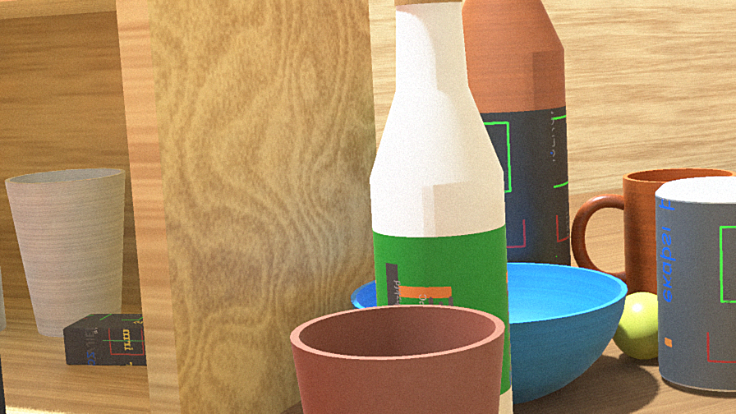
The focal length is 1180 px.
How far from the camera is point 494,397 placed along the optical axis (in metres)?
0.396

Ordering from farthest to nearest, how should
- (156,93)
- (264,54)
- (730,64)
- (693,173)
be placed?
(730,64) → (693,173) → (264,54) → (156,93)

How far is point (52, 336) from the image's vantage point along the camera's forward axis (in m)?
0.775

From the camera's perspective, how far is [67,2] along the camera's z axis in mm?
622

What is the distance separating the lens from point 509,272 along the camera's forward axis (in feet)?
2.403

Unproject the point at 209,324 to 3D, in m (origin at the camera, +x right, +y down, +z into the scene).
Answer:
(-0.078, 0.058, 0.582)

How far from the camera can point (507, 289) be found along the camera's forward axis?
20.92 inches

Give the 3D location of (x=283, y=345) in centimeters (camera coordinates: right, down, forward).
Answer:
(-4.6, 7.6, 64.9)

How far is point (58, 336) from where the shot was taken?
773mm

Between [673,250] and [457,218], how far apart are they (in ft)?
0.595

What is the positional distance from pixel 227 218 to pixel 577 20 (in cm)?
92.1

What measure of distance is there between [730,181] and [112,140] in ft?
1.397

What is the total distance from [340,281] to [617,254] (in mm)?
397

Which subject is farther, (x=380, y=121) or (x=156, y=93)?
(x=380, y=121)

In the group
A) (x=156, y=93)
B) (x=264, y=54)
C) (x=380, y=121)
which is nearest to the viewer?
(x=156, y=93)

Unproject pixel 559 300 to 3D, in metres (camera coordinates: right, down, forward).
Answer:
(0.116, 0.056, 0.714)

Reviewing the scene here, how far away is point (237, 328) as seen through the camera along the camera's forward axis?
1.988 ft

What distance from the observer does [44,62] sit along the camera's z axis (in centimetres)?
85.6

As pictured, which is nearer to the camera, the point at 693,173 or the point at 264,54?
the point at 264,54

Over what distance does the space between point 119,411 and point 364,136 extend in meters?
0.233

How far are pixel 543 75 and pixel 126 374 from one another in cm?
30.7

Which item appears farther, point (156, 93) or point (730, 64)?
point (730, 64)

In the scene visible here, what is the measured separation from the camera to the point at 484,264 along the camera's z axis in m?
0.513
